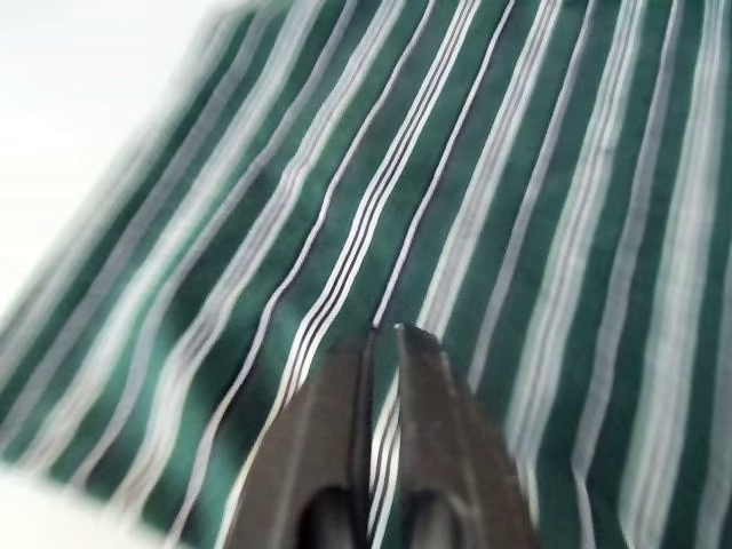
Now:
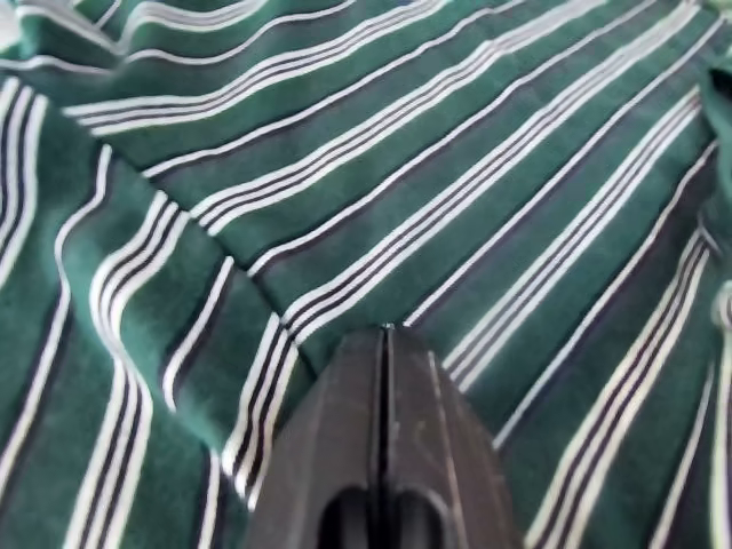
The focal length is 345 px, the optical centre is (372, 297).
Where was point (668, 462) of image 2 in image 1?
out of view
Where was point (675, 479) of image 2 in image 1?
out of view
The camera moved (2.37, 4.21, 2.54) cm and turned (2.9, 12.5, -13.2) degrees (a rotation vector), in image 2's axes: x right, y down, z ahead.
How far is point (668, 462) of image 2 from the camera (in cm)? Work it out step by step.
Same point in image 1: out of view, so can't triangulate
Depth by eye ≈ 9.0 cm
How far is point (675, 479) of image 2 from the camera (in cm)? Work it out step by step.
Same point in image 1: out of view, so can't triangulate
Depth by eye ≈ 8.9 cm
